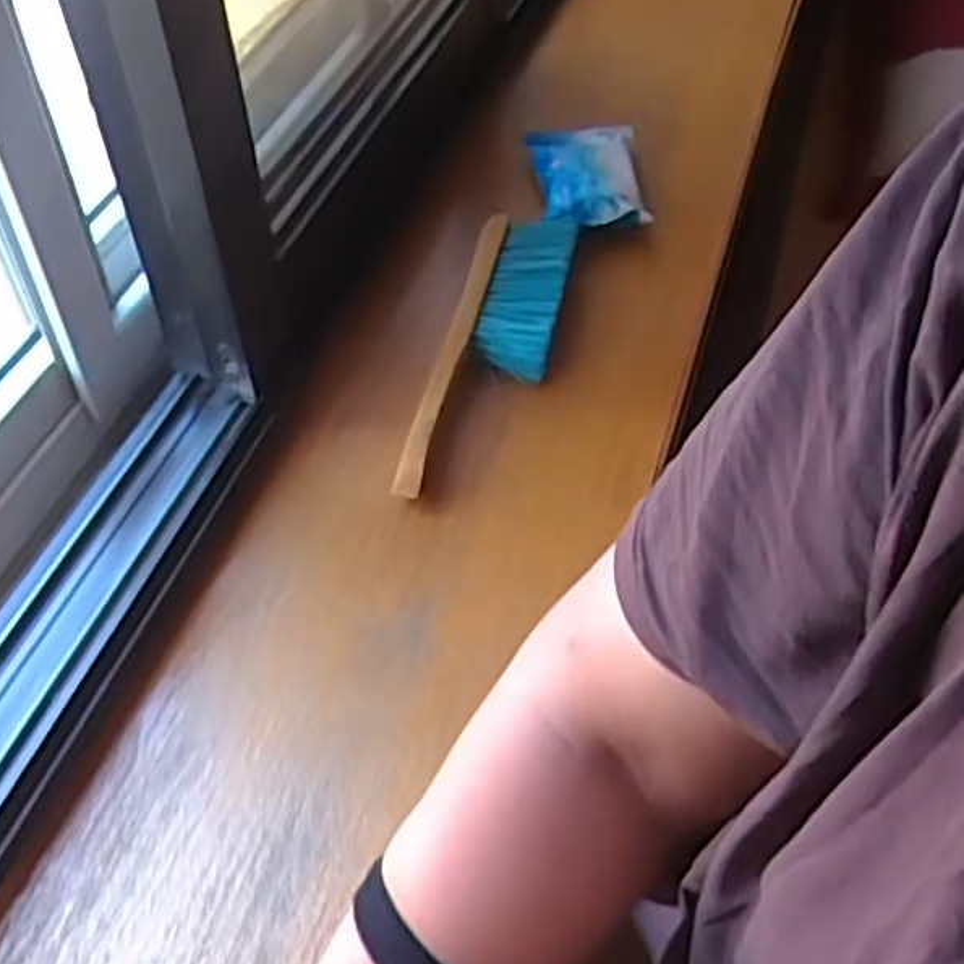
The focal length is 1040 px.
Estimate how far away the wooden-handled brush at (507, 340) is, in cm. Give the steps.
Edges: (516, 222), (413, 500)
True span across the view ≈ 22.4 cm
Apparent span = √((516 − 413)² + (500 − 222)²) = 296 px
Depth = focal length × true span / apparent span = 1040 × 22.4 / 296 = 78.7 cm
